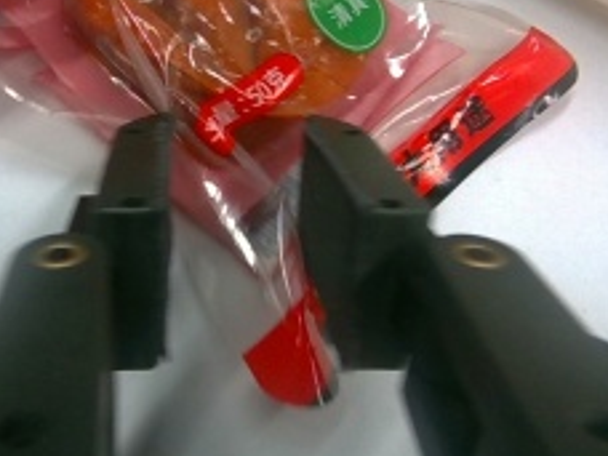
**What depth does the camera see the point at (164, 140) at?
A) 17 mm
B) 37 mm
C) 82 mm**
C) 82 mm

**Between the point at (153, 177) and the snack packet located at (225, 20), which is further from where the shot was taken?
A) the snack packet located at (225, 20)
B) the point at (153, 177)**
A) the snack packet located at (225, 20)

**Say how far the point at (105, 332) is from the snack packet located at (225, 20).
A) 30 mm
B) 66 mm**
B) 66 mm

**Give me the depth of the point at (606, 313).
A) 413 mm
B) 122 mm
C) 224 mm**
B) 122 mm

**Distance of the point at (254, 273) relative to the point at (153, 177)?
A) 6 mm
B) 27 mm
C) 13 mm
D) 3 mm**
B) 27 mm

